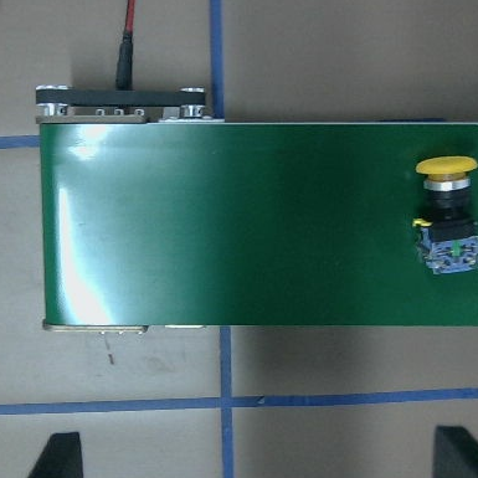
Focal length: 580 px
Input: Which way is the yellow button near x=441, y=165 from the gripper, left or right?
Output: Going by the photo, right.
